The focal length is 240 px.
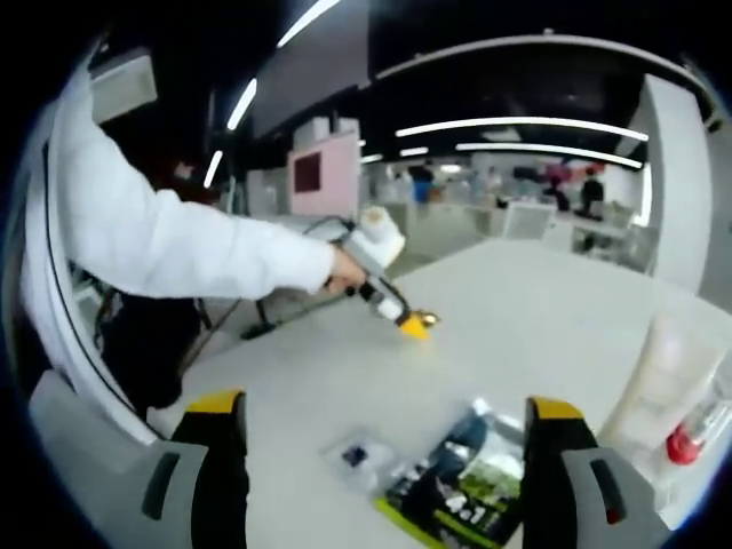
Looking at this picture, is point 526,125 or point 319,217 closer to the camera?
point 319,217

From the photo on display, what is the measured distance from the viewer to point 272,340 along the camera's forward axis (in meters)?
0.383

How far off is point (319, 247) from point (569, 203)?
162.92 inches

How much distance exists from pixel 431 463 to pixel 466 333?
233 millimetres

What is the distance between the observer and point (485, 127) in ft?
9.817

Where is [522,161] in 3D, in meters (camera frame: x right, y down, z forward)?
(2.182, -1.913, 2.943)

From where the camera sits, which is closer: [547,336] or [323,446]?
[323,446]

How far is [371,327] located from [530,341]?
0.879 ft

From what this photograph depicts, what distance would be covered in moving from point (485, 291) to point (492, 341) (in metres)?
0.191

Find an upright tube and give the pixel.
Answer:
(663, 384)

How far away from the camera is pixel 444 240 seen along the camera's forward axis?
8.916 feet

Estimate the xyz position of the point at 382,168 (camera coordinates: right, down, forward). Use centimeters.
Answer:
(2.4, -200.8, 384.3)

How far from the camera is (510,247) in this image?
0.848 metres

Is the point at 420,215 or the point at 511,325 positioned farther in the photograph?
the point at 420,215

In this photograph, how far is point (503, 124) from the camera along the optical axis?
2807mm

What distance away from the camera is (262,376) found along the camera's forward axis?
0.978ft

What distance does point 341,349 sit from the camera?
1.170ft

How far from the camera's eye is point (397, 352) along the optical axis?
342mm
